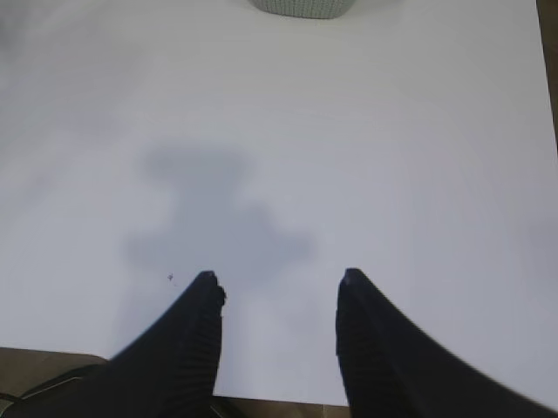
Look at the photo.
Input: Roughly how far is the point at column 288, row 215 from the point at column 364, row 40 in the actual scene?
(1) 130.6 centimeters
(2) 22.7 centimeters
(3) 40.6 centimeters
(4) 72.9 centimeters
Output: (2) 22.7 centimeters
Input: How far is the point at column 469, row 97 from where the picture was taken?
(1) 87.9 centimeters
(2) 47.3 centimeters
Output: (2) 47.3 centimeters
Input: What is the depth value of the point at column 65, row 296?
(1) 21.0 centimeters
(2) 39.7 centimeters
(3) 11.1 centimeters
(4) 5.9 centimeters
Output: (2) 39.7 centimeters
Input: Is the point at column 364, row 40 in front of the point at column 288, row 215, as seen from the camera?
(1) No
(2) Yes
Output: (1) No
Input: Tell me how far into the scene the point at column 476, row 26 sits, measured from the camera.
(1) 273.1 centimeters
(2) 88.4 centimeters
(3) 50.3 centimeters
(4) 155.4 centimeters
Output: (3) 50.3 centimeters
